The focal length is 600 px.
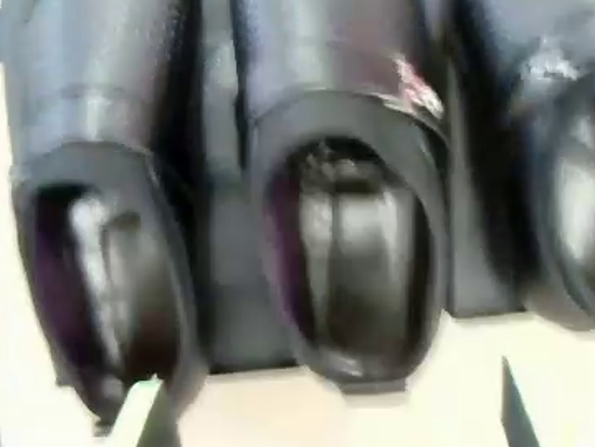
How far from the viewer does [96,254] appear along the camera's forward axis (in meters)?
0.24

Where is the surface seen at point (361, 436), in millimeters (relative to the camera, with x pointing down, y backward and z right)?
(136, -367, 40)

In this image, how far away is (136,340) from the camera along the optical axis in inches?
9.34

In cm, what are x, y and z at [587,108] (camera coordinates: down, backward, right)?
(-4.4, -20.9, 11.1)

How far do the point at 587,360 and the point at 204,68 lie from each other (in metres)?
0.30

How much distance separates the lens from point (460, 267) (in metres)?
0.30

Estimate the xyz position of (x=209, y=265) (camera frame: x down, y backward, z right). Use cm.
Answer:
(2.1, -30.1, -4.5)

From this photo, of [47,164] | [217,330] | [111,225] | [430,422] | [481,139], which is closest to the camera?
[47,164]

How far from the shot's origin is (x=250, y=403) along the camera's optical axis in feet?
1.22

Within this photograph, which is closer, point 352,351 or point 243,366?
point 352,351

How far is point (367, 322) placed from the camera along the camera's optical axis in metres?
0.24

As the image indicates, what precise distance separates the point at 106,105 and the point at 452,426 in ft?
0.94

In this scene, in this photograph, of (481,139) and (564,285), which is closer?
(564,285)

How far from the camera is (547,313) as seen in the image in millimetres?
257

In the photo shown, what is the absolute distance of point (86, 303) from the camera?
23.7 cm

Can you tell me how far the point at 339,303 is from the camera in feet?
0.79

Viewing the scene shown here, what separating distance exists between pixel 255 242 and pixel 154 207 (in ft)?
0.31

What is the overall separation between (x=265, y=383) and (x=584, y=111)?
0.831 ft

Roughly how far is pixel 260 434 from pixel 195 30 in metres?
0.25

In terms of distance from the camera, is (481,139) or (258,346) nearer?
(481,139)

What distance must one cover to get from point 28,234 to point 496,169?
0.667ft

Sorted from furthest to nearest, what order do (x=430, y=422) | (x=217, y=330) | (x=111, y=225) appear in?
(x=430, y=422)
(x=217, y=330)
(x=111, y=225)

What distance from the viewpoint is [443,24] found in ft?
0.96
